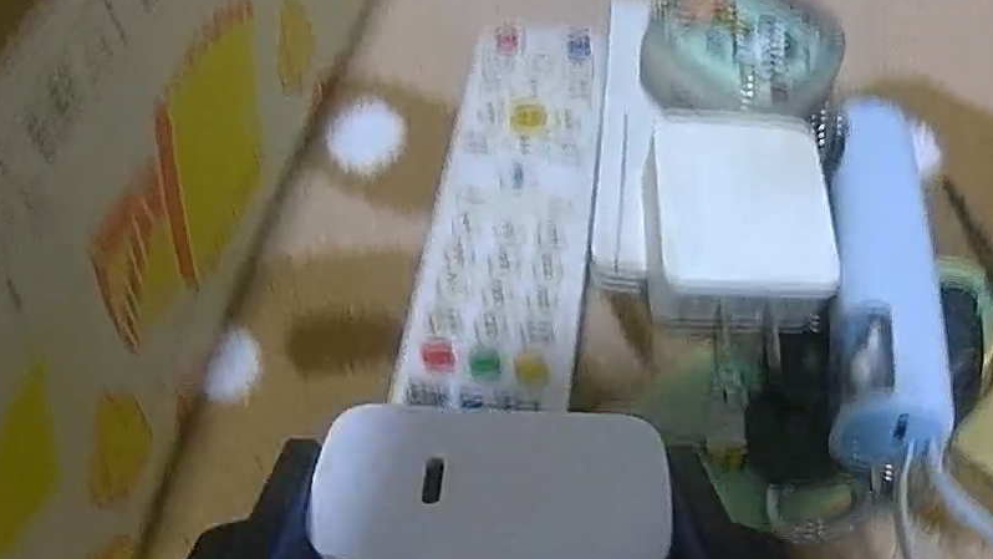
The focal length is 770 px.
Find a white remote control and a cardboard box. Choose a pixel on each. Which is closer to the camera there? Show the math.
White remote control: at (494, 316), depth ≈ 19.3 cm
Cardboard box: at (45, 91), depth ≈ 12.9 cm
Compare the depths: 12.9 < 19.3
Answer: cardboard box
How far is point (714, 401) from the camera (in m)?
0.190
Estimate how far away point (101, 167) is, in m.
0.150
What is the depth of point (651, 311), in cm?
20.8
